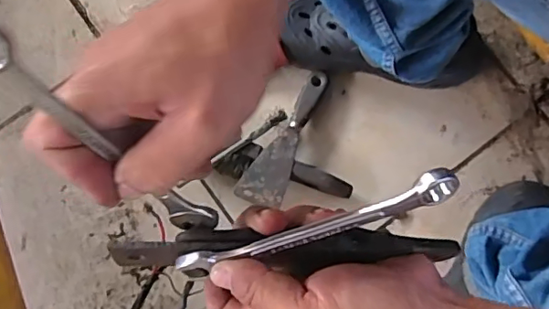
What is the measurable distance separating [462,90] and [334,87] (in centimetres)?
16.9

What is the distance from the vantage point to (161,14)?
0.218 meters

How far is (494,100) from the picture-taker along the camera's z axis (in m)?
0.710

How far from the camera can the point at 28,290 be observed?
68.5 centimetres

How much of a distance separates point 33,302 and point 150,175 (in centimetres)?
54.8

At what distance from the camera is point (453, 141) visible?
2.292ft

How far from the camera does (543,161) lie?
2.297ft

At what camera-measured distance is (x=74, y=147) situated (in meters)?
0.224

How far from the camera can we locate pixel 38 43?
69.8 cm

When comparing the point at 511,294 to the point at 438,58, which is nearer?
the point at 511,294

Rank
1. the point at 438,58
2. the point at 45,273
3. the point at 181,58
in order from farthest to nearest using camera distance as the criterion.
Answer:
the point at 45,273, the point at 438,58, the point at 181,58

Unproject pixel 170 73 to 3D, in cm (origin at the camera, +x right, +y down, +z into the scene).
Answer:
(-4.1, -3.2, 20.8)

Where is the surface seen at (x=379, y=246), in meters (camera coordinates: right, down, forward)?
(0.054, 0.046, 0.282)

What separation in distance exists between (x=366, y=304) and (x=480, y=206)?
489 mm

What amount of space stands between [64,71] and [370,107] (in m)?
0.416

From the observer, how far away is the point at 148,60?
20.8cm

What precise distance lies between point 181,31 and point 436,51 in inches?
16.99

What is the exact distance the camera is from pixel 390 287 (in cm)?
25.6

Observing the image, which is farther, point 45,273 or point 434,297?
point 45,273

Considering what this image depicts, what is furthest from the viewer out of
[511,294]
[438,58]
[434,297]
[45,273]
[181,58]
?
[45,273]

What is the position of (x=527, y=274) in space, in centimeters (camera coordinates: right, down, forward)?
(23.0, 10.7, 50.6)

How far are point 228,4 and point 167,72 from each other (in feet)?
0.129

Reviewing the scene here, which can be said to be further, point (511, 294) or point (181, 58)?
point (511, 294)
